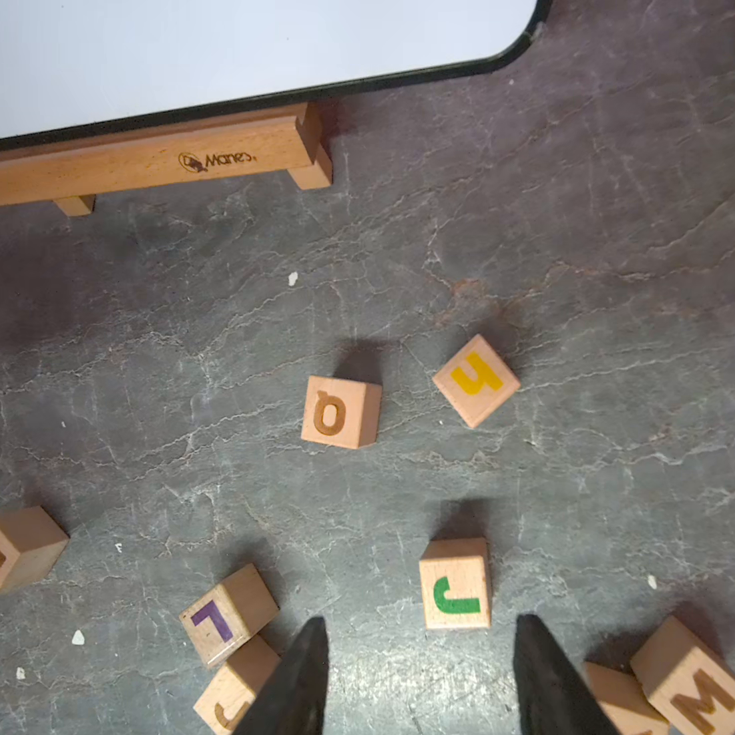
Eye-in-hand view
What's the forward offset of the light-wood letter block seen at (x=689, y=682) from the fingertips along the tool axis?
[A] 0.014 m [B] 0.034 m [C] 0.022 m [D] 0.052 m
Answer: [D]
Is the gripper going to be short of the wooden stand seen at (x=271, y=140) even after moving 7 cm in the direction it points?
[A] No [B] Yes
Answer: [B]
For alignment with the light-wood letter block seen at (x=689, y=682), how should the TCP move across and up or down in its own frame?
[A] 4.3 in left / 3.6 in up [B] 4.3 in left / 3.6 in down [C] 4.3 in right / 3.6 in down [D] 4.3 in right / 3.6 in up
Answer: [C]
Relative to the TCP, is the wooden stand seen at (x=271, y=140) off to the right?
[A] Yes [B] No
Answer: [B]
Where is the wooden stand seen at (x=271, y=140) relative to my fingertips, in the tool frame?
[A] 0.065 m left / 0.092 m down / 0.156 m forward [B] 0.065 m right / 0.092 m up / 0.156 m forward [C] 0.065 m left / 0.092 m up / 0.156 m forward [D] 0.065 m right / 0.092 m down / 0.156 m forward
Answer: [C]
